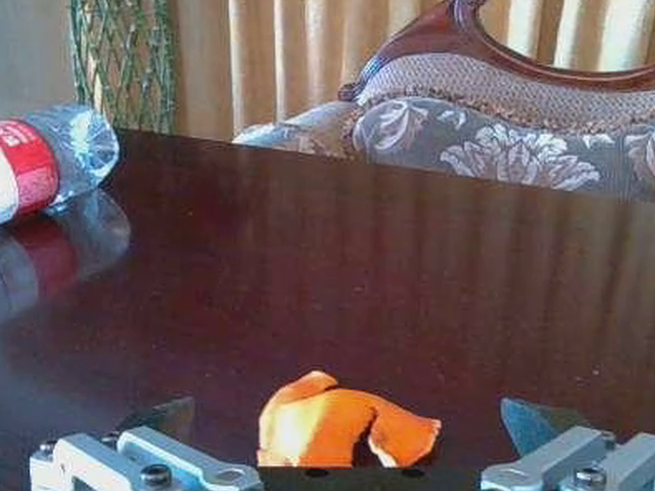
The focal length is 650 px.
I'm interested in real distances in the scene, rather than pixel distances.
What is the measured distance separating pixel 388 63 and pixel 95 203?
134.7 cm

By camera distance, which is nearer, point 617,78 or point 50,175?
point 50,175

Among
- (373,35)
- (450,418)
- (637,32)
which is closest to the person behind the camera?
(450,418)

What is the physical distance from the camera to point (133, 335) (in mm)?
302

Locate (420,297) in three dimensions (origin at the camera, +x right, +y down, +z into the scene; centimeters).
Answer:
(4.7, 2.6, 32.8)

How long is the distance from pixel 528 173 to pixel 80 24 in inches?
52.95

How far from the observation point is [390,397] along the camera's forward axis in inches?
10.05

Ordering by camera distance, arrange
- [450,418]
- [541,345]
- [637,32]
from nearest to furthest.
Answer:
[450,418] → [541,345] → [637,32]

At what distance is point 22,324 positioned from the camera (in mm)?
314

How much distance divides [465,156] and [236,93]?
54.31 inches

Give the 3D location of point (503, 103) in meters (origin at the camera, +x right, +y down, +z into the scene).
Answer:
(0.407, -0.328, 1.513)

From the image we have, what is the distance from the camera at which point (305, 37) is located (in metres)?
2.382

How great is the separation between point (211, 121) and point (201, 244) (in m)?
2.401

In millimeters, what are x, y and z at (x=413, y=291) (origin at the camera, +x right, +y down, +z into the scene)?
(44, 23, 334)

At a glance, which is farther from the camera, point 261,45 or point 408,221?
point 261,45

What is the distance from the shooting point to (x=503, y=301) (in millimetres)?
322

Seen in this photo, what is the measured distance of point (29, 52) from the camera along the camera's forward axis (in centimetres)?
257.6

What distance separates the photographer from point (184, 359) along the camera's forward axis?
0.283 metres

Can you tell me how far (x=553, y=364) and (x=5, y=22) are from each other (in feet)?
8.911

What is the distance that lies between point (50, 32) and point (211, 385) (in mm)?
2787

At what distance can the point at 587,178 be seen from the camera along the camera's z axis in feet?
4.346

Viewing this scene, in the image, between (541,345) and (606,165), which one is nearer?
(541,345)

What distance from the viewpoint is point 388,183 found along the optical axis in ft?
1.577
